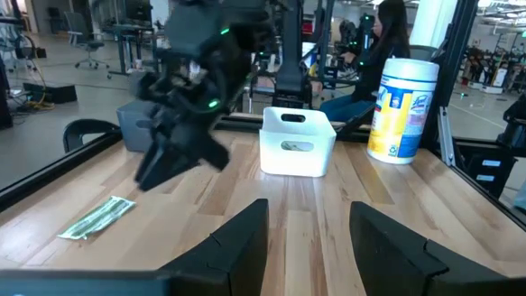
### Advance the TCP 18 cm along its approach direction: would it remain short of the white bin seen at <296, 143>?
yes

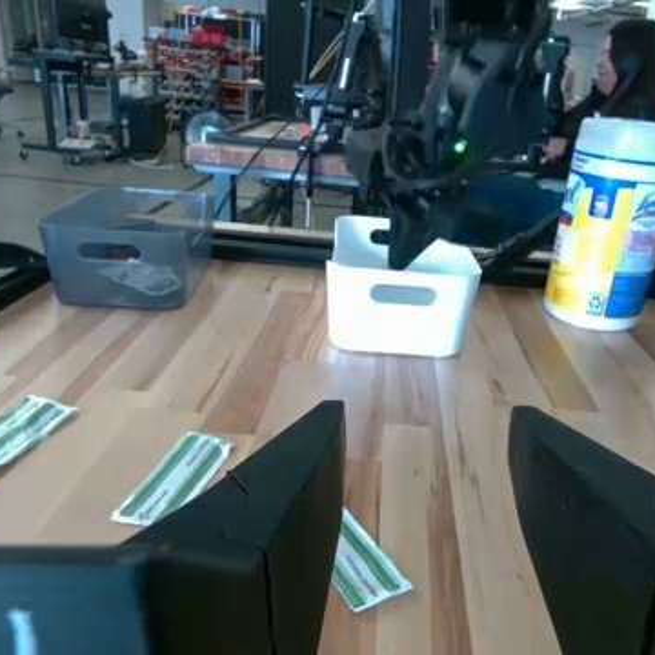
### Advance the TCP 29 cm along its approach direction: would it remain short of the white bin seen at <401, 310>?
yes

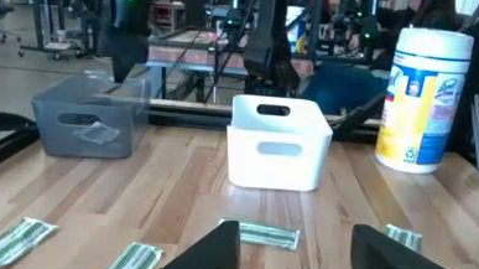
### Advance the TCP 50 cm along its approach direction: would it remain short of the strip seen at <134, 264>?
no

